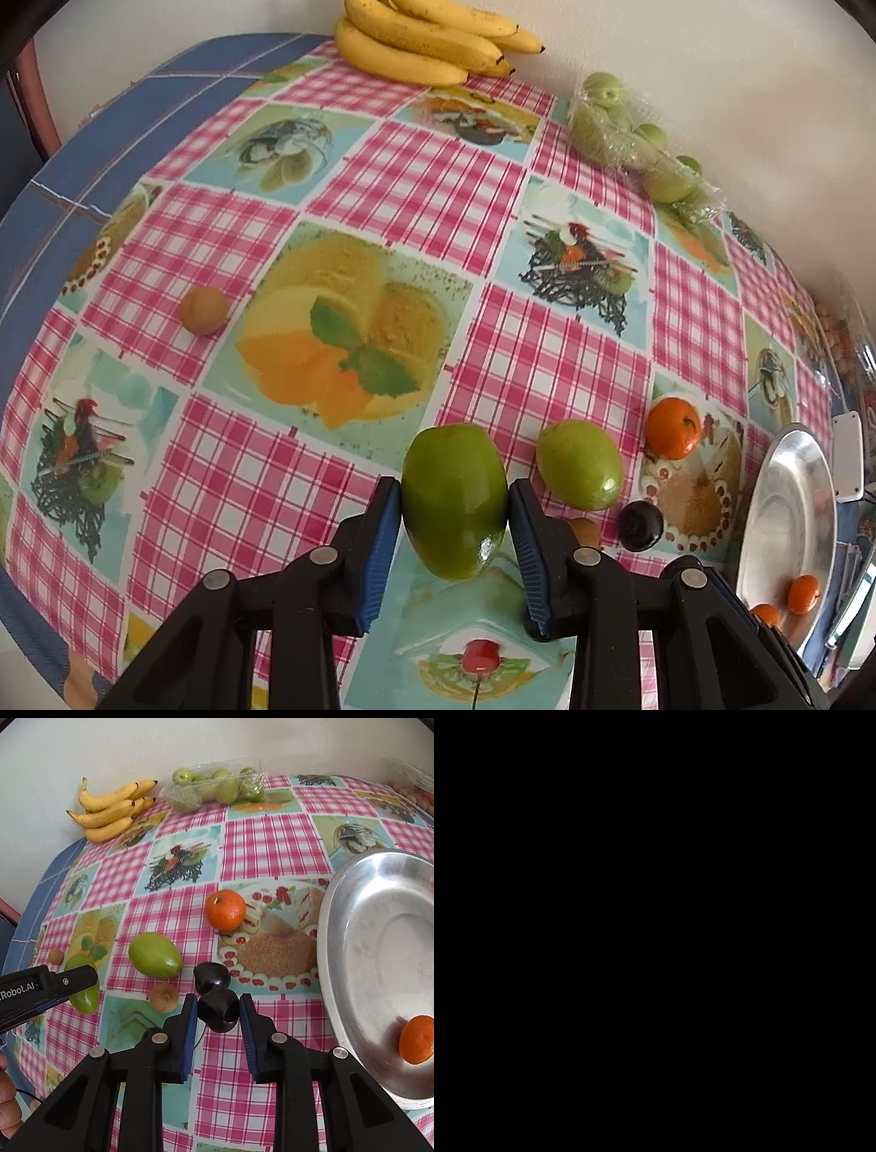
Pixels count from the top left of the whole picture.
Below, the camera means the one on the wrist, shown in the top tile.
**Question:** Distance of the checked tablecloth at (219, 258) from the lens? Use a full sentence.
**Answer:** The camera sees the checked tablecloth at (219, 258) at a depth of 7.3 inches.

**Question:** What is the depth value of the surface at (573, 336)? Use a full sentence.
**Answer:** In camera coordinates, the surface at (573, 336) has a depth of 8.2 inches.

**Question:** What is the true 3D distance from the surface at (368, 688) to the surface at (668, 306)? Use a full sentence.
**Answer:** A straight line from the surface at (368, 688) to the surface at (668, 306) would be 12.3 inches long.

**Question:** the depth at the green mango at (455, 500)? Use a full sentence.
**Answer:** Seen from the camera, the green mango at (455, 500) lies at a depth of 3.9 inches.

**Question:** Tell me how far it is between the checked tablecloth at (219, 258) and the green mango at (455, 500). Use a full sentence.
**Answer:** Measured in 3D, the distance from the checked tablecloth at (219, 258) to the green mango at (455, 500) is 7.5 inches.

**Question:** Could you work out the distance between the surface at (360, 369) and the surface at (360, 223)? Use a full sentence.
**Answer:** The Euclidean distance from the surface at (360, 369) to the surface at (360, 223) measures 3.7 inches.

